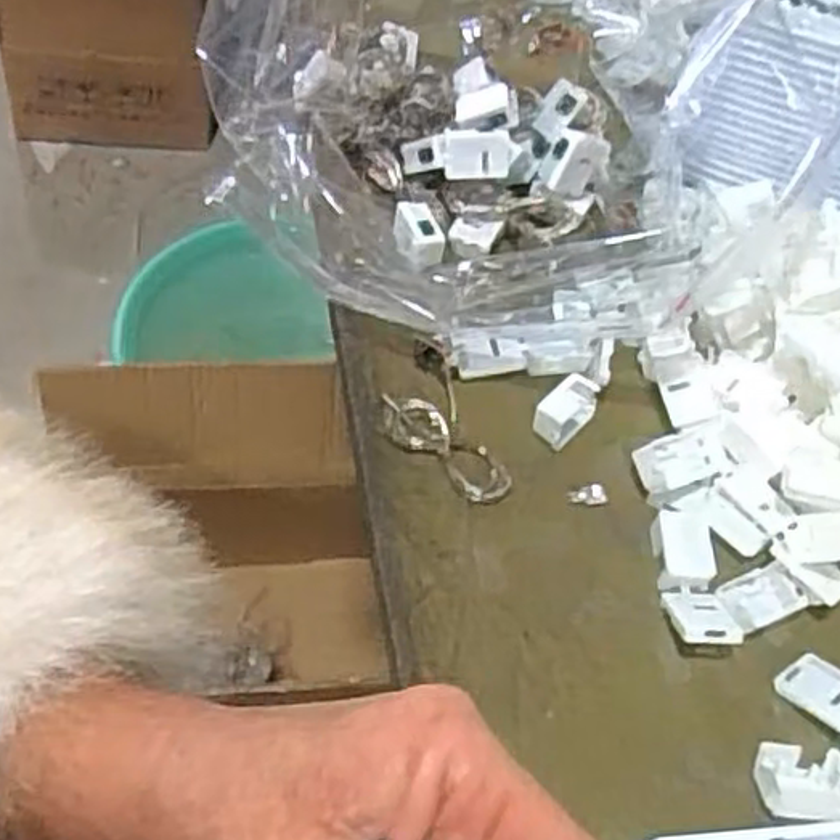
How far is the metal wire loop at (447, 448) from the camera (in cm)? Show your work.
Edge pixels: (382, 400), (506, 496)
Actual size: about 5.8 cm
Size in the image = sqrt((506 - 382)^2 + (496 - 400)^2) = 157 px
Focal length: about 1040 px
Depth = focal length * actual size / size in the image = 1040 * 5.8 / 157 = 38.4 cm
